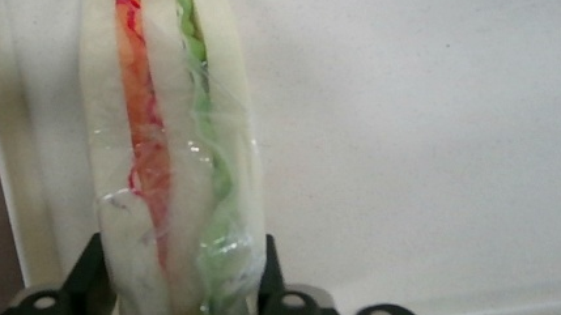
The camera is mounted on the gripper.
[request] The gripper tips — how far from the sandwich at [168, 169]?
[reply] approximately 1.7 inches
